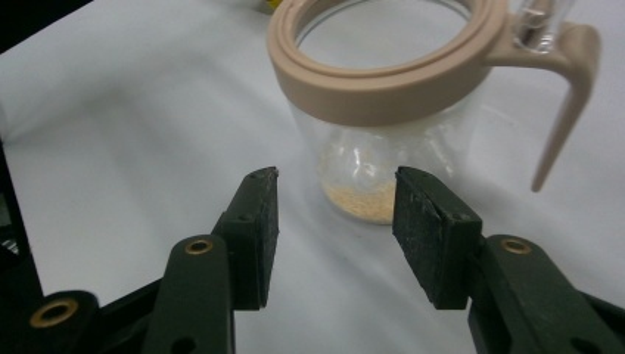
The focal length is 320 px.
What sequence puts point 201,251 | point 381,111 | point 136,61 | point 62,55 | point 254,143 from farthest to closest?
point 62,55, point 136,61, point 254,143, point 381,111, point 201,251

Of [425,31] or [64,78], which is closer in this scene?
[425,31]

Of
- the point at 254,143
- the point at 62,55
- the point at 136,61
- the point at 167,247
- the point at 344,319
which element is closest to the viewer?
the point at 344,319

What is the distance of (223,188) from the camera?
20.3 centimetres

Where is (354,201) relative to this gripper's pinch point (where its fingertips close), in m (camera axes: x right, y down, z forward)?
(0.014, 0.007, 0.061)

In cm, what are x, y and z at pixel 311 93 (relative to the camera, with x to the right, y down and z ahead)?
(0.0, -2.6, 10.0)

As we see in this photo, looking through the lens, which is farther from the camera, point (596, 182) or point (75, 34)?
point (75, 34)

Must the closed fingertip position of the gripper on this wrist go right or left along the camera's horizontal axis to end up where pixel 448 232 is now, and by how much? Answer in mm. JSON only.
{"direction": "right", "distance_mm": 21}

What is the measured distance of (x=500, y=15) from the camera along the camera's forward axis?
9.2 cm

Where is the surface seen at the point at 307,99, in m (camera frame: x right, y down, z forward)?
(-0.001, -0.025, 0.104)

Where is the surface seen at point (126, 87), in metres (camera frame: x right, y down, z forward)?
(-0.173, -0.083, 0.297)

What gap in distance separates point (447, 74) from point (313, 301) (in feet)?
0.38

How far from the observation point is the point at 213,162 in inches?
8.58

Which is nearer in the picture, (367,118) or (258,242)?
(258,242)

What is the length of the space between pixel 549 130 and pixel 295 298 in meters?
0.16

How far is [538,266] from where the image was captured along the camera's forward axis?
6.1 cm

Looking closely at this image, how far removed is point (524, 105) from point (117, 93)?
32.5 cm

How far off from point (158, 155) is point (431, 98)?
206mm

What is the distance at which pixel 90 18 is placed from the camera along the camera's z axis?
0.40 m

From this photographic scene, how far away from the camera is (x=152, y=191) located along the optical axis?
0.715ft

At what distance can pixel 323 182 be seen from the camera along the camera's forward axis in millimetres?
186

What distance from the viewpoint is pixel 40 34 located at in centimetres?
40.5

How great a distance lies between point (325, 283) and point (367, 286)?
0.02 metres

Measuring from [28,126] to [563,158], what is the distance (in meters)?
0.42

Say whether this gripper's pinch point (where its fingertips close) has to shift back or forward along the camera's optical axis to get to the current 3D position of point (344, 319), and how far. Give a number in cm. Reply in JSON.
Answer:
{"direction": "forward", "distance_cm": 3.2}

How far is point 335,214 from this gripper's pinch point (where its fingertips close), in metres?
0.06

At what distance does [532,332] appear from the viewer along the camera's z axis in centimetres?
4.6
